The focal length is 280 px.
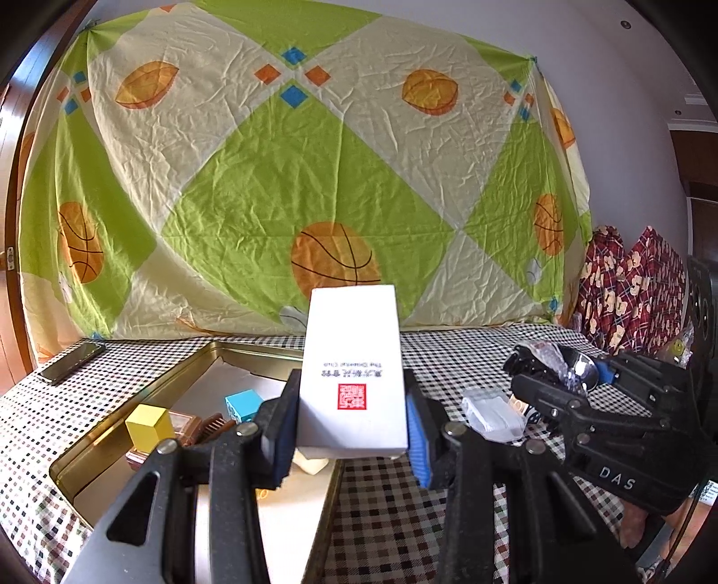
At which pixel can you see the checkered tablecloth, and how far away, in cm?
(395, 517), 15.6 cm

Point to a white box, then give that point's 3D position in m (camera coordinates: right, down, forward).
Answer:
(352, 373), at (0.001, 0.026, 0.104)

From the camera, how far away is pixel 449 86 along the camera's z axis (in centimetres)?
41.3

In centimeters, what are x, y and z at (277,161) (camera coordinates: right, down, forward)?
(-11.9, -23.4, 38.5)

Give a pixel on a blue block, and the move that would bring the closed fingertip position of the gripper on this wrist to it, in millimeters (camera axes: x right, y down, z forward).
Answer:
(243, 404), offset (-100, 57, 101)

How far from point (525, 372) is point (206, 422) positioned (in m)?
0.262

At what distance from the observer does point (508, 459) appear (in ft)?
0.212

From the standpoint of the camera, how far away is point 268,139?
1.219ft

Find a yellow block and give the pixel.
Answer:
[151,427]

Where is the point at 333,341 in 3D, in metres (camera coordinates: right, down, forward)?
(-0.007, 0.014, 0.113)

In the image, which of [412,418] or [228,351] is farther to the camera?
[228,351]

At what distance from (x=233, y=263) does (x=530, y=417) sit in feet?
1.558

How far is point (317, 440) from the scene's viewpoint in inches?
3.50

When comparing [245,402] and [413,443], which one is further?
[245,402]

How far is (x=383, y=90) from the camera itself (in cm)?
39.1

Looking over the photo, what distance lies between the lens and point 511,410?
0.815 ft

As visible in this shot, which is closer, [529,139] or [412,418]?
[412,418]

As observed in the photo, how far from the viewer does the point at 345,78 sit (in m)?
0.370

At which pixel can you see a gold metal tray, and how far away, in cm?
(189, 364), 28.1 cm

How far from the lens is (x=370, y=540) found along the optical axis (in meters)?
0.136

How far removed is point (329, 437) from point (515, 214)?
62.4cm

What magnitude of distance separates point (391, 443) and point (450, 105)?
0.604 m
